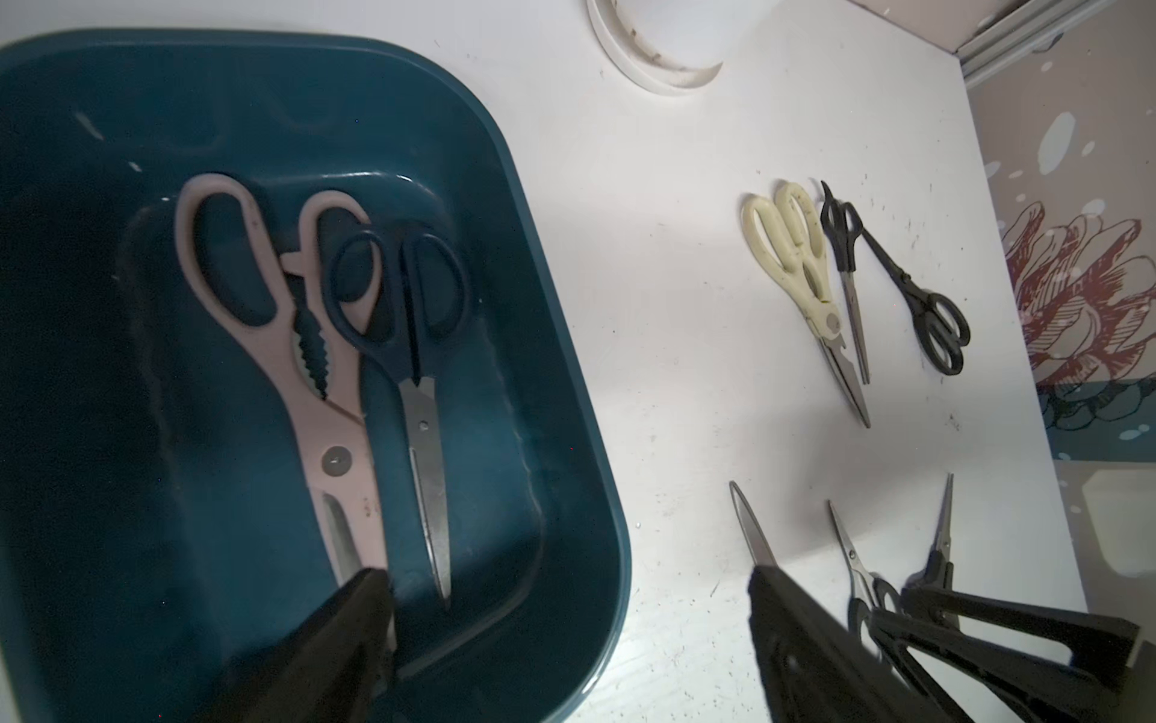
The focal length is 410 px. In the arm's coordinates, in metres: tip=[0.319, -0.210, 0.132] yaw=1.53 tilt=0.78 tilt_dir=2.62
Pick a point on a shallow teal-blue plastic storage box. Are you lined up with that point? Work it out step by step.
Shallow teal-blue plastic storage box: at (166, 566)
Going straight down, the gripper lands at: (473, 512)
Error right in the image ~ -0.111 m
Error up in the image ~ -0.010 m
Image right, in the arm's axes = (cos(yaw), sin(yaw)) = (cos(1.53), sin(1.53)) = (0.041, 0.999)
Image up, in the arm's axes = (-sin(yaw), cos(yaw)) = (-0.999, 0.041)
Move = error right * image right + error up * image up = -0.111 * (0.041, 0.999) + (-0.010) * (-0.999, 0.041) = (0.005, -0.111) m
Goal = tip + move = (0.319, -0.210) + (0.005, -0.111) = (0.324, -0.321) m
Distance to move = sqrt(0.005**2 + (-0.111)**2) = 0.111 m
Lined up (within 0.02 m)? 0.111 >= 0.02, so no
